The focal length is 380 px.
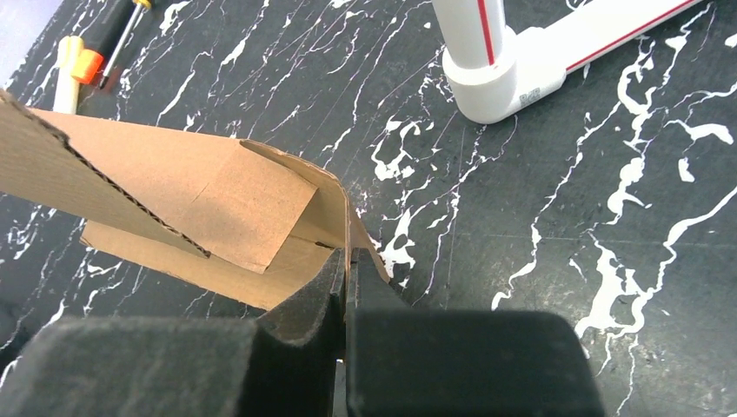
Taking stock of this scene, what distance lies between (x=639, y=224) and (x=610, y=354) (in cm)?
5.8

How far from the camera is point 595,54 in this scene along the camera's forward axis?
0.178 meters

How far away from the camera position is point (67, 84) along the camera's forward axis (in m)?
0.399

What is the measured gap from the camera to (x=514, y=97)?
0.182 m

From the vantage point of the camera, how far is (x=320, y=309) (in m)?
0.083

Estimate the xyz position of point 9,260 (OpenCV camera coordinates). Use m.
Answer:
(-0.351, 0.047, 0.364)

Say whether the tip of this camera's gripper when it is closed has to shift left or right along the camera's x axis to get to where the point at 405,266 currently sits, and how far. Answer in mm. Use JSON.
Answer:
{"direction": "right", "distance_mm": 27}

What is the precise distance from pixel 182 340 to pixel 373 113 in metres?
0.224

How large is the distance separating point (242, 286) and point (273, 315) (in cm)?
14.8

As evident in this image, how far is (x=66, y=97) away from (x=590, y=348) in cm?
51.0

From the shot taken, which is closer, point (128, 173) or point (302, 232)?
point (128, 173)

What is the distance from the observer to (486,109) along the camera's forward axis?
0.185 m

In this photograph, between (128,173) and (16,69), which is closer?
(128,173)

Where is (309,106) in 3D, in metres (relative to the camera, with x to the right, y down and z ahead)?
(-0.042, -0.075, 0.266)

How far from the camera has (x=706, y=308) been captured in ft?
0.487

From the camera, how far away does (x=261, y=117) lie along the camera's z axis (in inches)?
11.12

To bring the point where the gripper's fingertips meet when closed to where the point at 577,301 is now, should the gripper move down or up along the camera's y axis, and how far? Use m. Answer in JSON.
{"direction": "down", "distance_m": 0.022}

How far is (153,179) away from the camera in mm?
156

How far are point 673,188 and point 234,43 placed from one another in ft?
1.076

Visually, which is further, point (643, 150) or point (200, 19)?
point (200, 19)

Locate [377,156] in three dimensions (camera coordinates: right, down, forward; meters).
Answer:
(0.005, -0.034, 0.231)

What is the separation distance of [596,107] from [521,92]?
4.2 centimetres

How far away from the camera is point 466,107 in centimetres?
18.9

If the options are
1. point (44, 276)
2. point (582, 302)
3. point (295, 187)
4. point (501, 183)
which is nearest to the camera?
point (295, 187)

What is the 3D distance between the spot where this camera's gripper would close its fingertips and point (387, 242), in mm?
65

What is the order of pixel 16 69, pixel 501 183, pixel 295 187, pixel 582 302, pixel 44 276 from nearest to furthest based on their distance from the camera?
1. pixel 295 187
2. pixel 582 302
3. pixel 501 183
4. pixel 44 276
5. pixel 16 69

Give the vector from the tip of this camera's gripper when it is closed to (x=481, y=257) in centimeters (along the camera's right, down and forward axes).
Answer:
(6.4, 0.5, 4.0)
